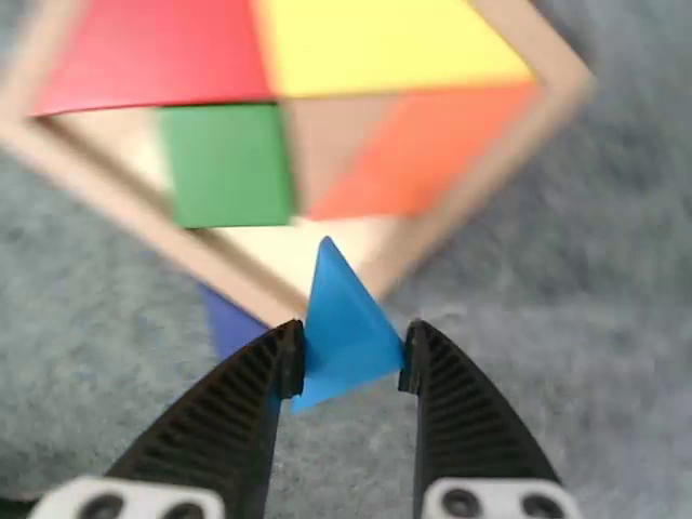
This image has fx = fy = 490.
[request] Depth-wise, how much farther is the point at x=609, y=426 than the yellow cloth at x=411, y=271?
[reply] I'd need a view that shows the yellow cloth, and this one doesn't.
[request] distance between the tray at x=562, y=87 and the point at x=132, y=135?
[reply] About 0.126 m apart.
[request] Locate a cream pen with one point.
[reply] I can't answer that: there isn't a cream pen in the photo.
[request] How far from the camera would you say the light blue triangle at x=341, y=307 is?
[reply] The depth is 0.120 m.
[request] Checking: how far is the point at x=570, y=51 from my camera right now?
[reply] Its depth is about 0.134 m.
